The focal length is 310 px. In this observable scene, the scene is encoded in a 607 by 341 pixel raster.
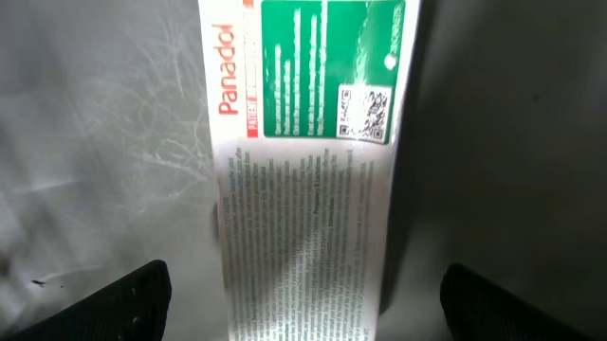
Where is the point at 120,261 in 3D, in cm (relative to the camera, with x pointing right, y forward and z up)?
(-7.4, 12.3, -3.7)

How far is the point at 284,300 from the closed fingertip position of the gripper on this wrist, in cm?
3.4

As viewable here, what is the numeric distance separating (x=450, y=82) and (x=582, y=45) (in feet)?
0.132

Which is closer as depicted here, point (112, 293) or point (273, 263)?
point (112, 293)

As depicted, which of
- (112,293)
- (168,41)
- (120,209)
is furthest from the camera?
(120,209)

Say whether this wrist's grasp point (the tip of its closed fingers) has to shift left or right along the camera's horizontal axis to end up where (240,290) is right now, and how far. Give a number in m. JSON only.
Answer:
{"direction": "left", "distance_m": 0.025}

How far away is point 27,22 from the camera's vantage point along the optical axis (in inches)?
3.60

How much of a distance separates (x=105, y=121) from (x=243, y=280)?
0.076m

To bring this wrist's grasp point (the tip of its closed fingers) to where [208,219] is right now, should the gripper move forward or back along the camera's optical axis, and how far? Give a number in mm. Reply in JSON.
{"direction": "forward", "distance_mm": 20}

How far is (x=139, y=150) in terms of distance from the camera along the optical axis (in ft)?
0.347

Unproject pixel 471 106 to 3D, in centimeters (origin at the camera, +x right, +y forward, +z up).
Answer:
(5.4, 10.0, 2.1)

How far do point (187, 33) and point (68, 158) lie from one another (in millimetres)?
62

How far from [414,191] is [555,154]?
0.049m

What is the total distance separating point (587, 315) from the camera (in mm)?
125

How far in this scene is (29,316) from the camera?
0.132 m

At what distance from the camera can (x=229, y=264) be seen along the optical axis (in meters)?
0.120

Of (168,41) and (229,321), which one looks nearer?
(168,41)

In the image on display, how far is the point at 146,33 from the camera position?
92 mm

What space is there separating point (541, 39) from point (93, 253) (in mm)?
175

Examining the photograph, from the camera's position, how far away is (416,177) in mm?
109

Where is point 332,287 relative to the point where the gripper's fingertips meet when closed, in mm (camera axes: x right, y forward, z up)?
(11, 25, -12)

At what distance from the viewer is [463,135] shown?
10.4 centimetres

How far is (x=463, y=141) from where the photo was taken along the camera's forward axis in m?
0.104

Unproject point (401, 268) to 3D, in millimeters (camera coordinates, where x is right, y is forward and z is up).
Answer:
(38, 122, -39)

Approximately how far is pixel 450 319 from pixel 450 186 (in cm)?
4.4

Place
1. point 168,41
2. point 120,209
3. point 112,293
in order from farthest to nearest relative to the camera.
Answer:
point 120,209
point 168,41
point 112,293

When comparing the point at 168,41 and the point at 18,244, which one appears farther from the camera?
the point at 18,244
